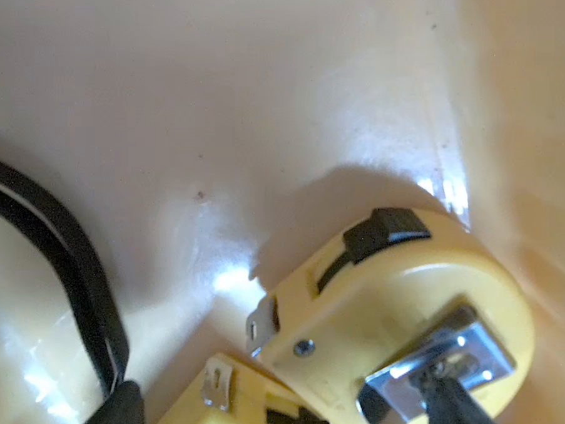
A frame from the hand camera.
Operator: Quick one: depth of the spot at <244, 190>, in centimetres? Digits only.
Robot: 10
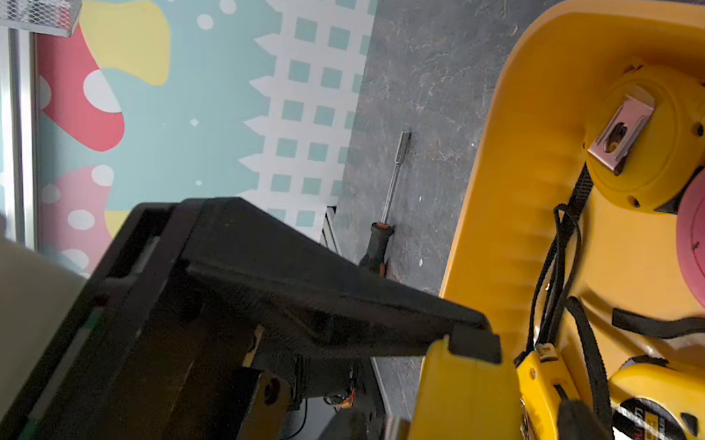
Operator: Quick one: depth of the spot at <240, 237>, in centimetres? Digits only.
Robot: 14
